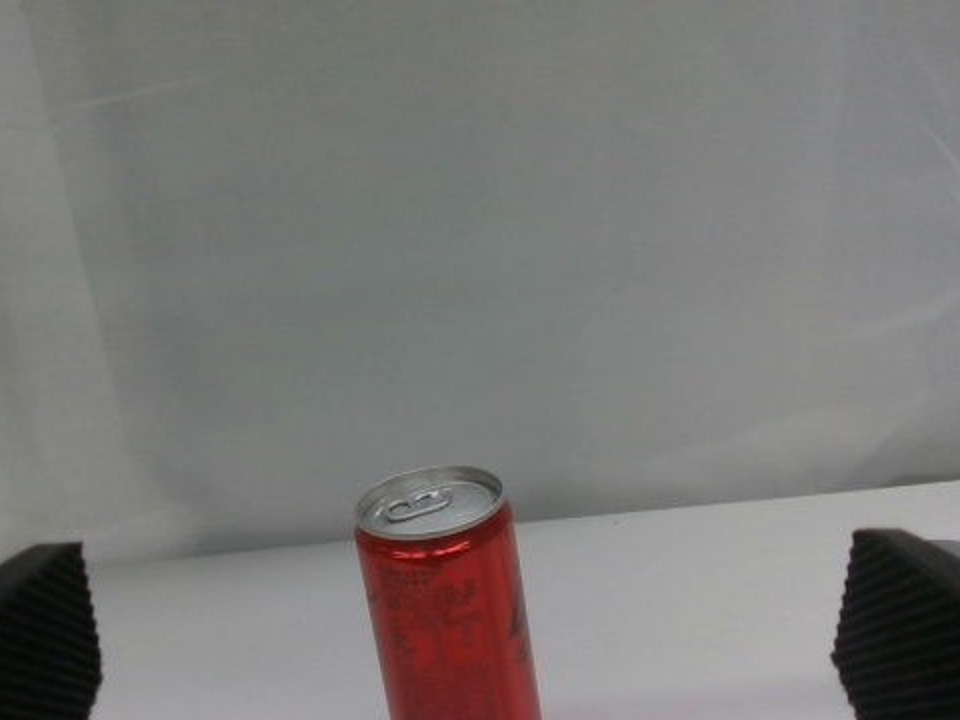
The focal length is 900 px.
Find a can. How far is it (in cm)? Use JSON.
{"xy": [435, 513], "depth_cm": 30.5}
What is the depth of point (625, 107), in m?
0.535
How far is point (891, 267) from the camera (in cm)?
56.7
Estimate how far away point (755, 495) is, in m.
0.616
